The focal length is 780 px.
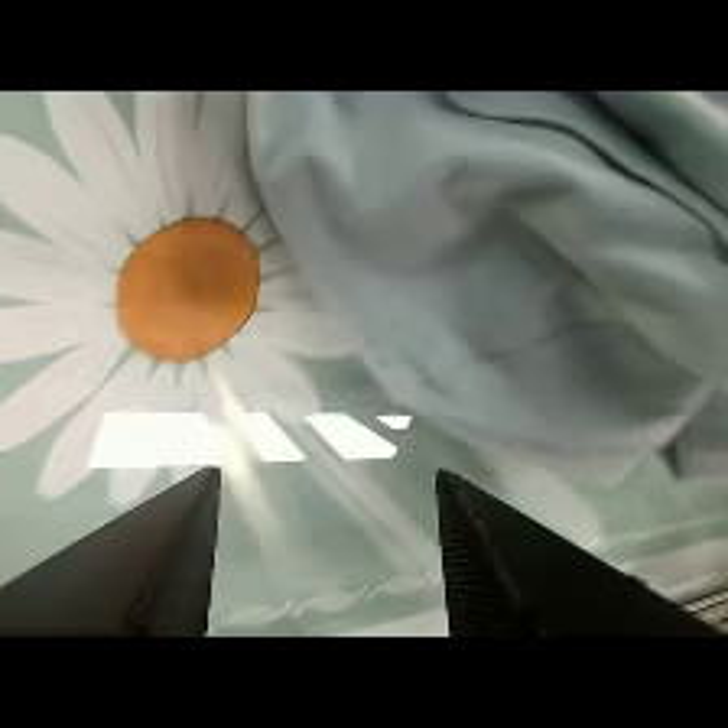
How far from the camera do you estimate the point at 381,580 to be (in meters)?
0.310

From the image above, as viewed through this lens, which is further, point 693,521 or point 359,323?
point 693,521

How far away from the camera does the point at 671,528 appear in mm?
451

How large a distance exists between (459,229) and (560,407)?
0.113 meters

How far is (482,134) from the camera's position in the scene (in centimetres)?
23.0

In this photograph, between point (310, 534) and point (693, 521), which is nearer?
point (310, 534)

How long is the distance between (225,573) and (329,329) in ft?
0.294

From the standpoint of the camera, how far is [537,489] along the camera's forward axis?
347mm

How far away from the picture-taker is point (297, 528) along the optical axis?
0.266 m

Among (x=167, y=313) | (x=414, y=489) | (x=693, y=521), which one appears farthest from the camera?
(x=693, y=521)

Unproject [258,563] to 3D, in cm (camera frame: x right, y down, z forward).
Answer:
(-2.7, 6.3, 26.5)

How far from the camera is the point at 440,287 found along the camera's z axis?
0.253m

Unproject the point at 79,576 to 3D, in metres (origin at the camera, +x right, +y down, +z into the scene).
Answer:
(-0.026, 0.020, 0.079)

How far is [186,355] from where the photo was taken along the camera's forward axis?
0.209 metres

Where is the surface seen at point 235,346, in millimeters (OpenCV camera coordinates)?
(-29, -8, 217)

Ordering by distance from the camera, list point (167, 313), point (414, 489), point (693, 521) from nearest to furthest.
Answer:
point (167, 313) < point (414, 489) < point (693, 521)

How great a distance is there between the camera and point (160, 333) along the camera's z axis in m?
0.202

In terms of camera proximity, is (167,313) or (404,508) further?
(404,508)

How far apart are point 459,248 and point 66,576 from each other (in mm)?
192

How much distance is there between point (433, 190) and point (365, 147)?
28mm

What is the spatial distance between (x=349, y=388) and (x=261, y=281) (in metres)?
0.053

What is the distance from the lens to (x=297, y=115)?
7.72 inches

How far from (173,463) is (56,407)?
40 millimetres
